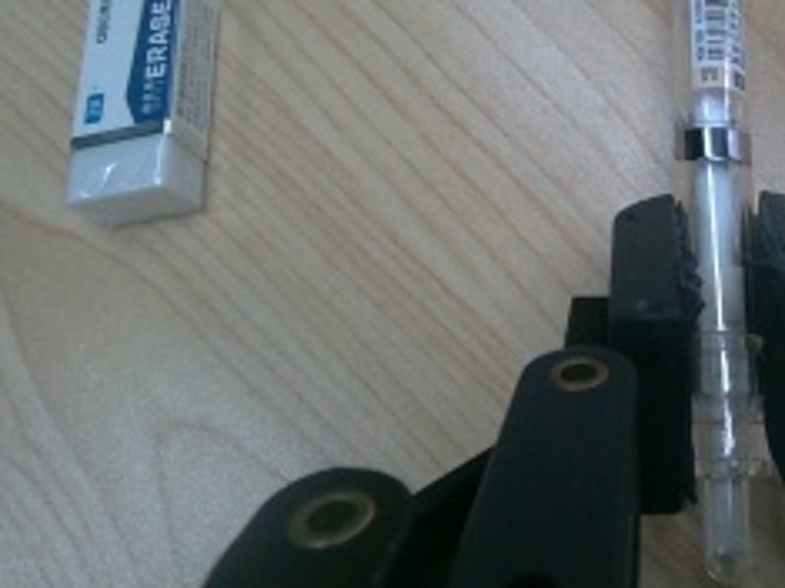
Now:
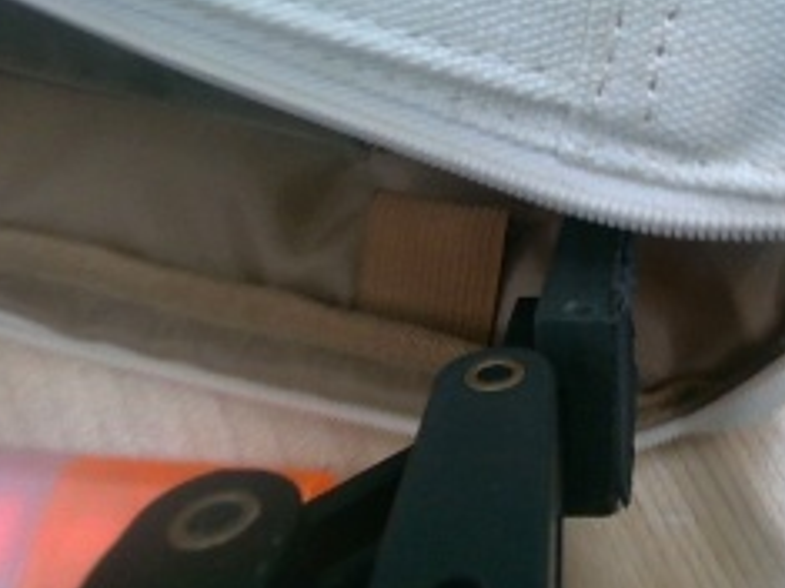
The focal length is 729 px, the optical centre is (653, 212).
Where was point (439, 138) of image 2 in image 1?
out of view
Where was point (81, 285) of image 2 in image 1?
out of view
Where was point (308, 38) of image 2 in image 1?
out of view
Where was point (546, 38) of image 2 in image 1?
out of view
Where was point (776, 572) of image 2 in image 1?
out of view
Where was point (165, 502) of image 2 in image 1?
on the gripper
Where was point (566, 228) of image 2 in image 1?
on the gripper
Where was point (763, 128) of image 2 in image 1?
out of view
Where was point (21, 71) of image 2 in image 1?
out of view
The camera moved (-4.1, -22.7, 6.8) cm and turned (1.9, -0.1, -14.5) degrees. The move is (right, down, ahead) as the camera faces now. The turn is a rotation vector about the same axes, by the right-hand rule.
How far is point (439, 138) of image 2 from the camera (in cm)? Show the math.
Match in image 1: out of view, so can't triangulate
Estimated depth ≈ 7.3 cm
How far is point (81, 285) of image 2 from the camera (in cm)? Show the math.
Match in image 1: out of view, so can't triangulate
Estimated depth ≈ 13.0 cm
